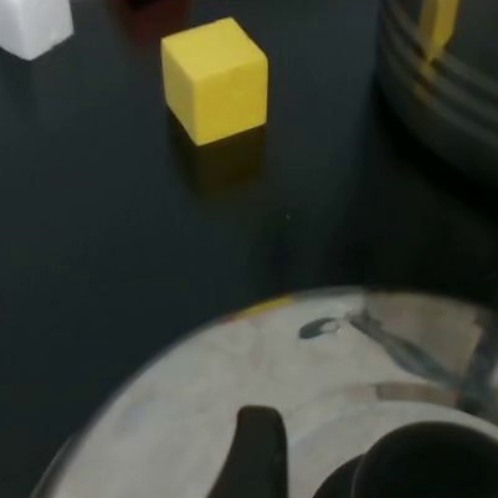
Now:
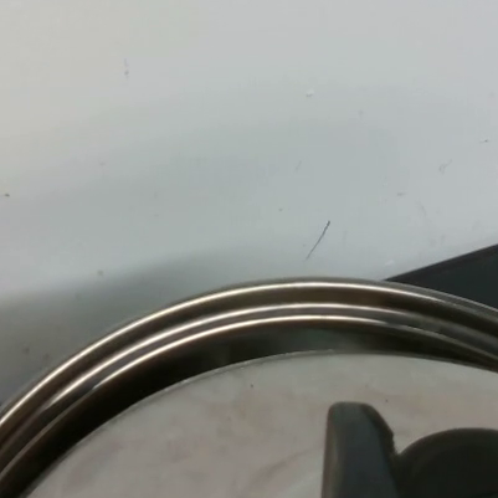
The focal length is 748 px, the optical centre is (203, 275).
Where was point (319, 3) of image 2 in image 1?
out of view
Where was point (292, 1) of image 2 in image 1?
out of view
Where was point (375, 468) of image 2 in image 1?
on the gripper
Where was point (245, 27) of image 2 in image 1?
out of view
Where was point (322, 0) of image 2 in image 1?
out of view
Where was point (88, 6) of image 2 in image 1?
out of view
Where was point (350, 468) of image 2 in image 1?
on the gripper
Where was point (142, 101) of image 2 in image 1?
out of view
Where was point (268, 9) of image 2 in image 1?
out of view
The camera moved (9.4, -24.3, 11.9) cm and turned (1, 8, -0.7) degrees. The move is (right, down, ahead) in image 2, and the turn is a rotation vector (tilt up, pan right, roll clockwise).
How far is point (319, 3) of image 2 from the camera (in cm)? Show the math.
Match in image 1: out of view, so can't triangulate
Depth by eye ~ 29.0 cm
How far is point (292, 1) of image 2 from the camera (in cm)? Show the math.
Match in image 1: out of view, so can't triangulate
Depth by eye ~ 28.4 cm
